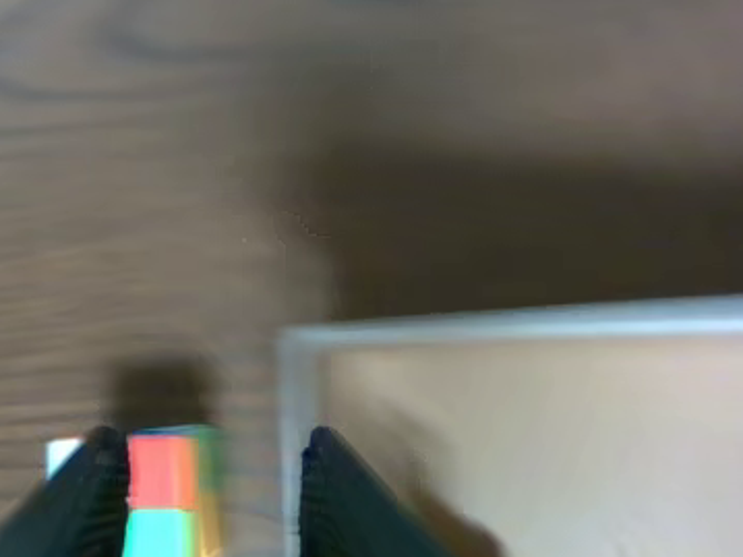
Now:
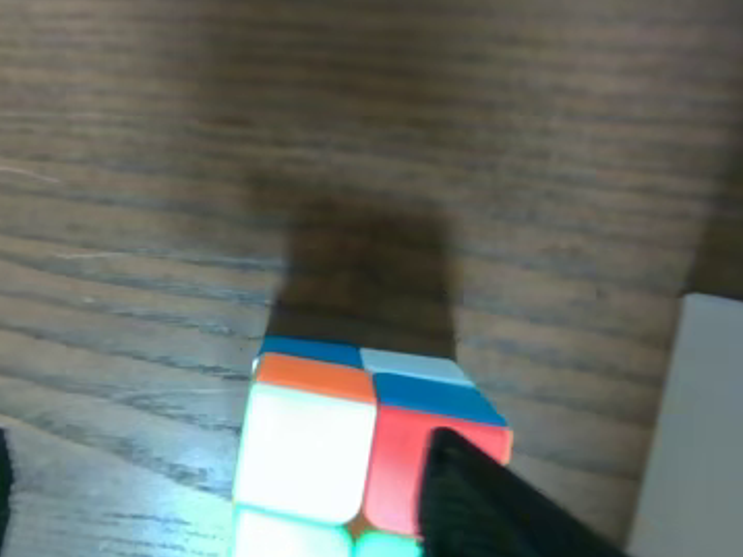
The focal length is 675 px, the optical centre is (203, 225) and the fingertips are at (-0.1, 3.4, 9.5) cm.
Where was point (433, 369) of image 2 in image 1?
[197, 429]
